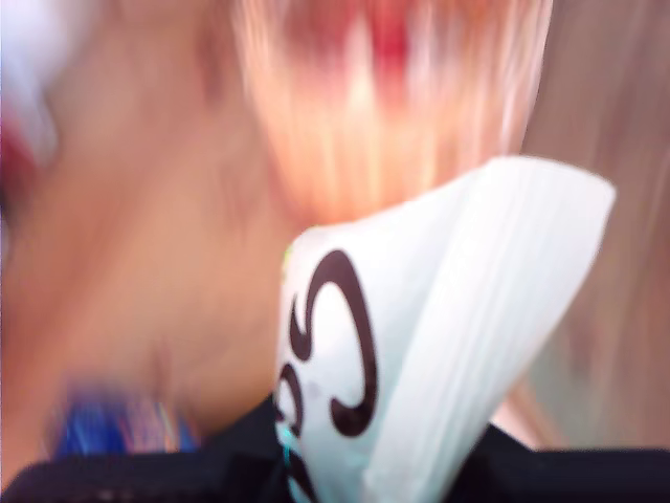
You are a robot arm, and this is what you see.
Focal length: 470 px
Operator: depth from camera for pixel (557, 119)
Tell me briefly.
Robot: I'd estimate 41.0cm.
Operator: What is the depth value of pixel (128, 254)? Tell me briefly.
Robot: That's 40.1cm.
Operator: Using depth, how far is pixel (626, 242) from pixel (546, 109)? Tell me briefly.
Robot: Straight line: 13.7cm.
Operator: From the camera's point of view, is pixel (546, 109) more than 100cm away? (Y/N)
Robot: N
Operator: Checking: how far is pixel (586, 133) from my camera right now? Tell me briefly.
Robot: Estimated at 40.1cm.
